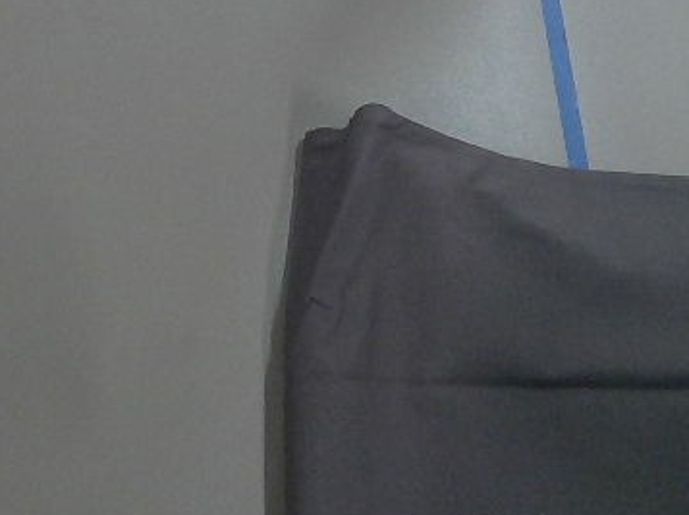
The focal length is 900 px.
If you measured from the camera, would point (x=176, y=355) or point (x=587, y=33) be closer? Point (x=176, y=355).
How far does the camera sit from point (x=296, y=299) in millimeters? 349 mm.
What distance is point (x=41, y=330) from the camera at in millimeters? 323 mm.
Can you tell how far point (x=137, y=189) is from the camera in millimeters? 350 mm.
